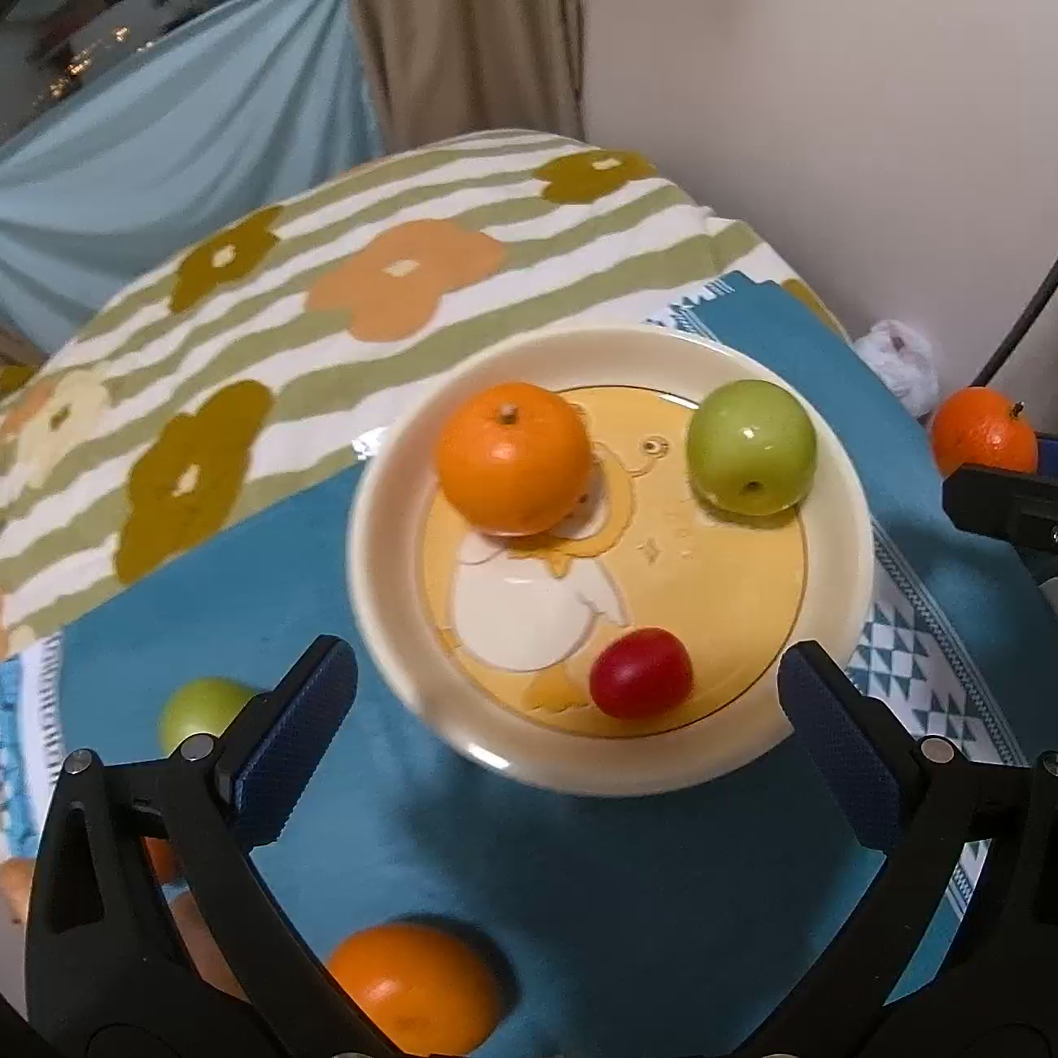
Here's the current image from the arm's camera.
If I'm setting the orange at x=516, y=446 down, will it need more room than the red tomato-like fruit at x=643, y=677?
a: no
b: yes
b
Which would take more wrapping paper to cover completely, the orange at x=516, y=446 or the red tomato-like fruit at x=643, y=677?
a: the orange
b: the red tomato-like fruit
a
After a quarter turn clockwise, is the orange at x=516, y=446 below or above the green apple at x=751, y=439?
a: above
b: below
a
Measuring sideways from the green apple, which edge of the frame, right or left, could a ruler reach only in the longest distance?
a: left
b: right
a
